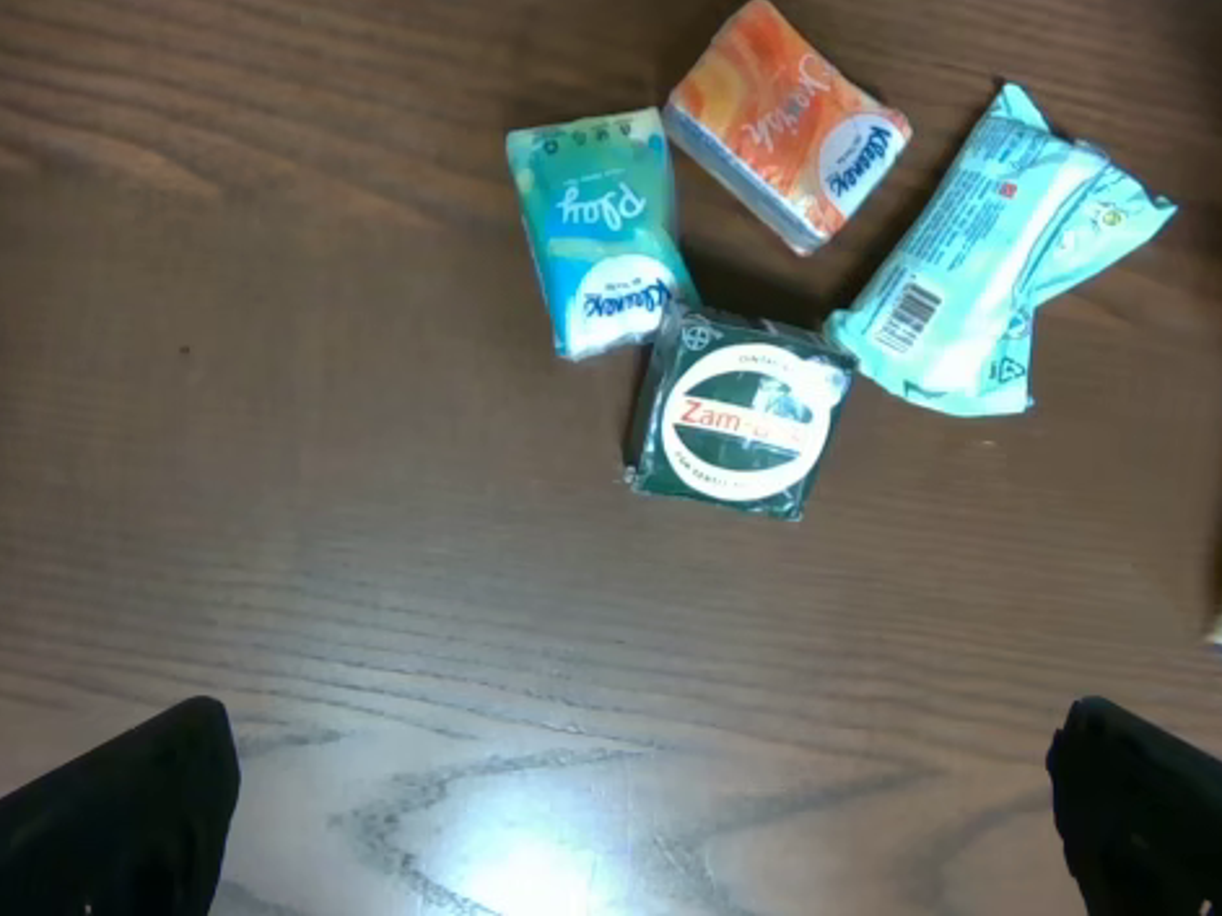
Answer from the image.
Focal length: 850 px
The teal packet located at 1039,214 is where the orange pack located at 792,136 has to end up. Which way does it move, left or right?
Answer: Right.
Is the width of the orange pack located at 792,136 smaller than 40 millimeters? True or false?
Answer: False.
